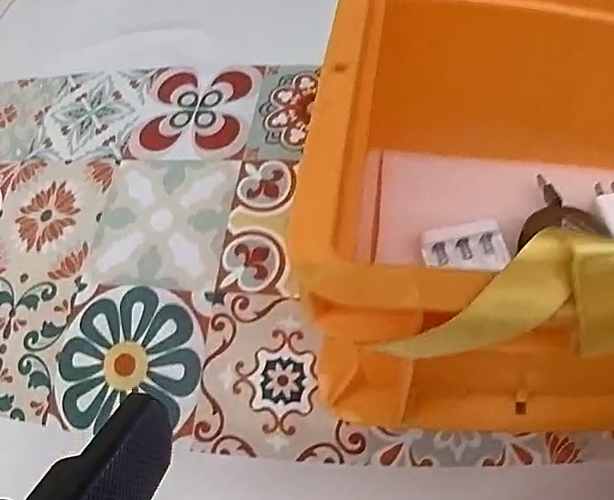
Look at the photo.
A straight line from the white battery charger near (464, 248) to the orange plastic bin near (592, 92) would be 118 mm long.
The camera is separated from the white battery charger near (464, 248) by 300 mm.
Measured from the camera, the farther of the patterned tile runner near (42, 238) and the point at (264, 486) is the patterned tile runner near (42, 238).
